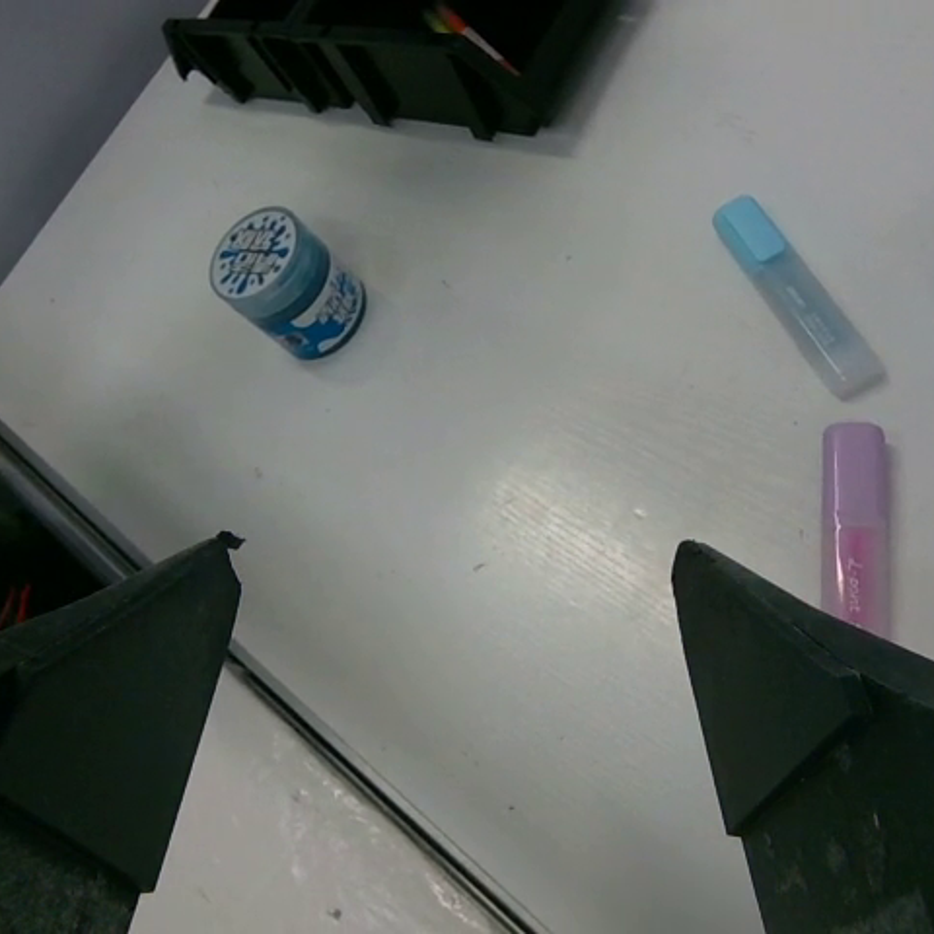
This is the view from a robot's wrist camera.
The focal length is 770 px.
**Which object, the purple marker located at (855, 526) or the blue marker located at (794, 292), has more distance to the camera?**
The blue marker sits farther back.

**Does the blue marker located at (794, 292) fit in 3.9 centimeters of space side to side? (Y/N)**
Y.

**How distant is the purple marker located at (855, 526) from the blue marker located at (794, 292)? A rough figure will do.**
Somewhere around 11 centimeters.

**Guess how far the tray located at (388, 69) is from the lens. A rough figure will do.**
The tray located at (388, 69) sits about 47 centimeters away.

